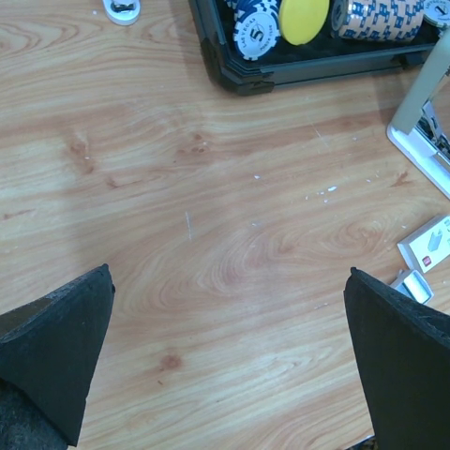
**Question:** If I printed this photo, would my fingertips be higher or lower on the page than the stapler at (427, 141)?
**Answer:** Lower.

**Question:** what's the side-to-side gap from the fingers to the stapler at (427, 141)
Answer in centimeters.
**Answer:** Right: 17.5 centimetres.

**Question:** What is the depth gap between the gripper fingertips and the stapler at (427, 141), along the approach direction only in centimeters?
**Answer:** 20.6 centimetres.

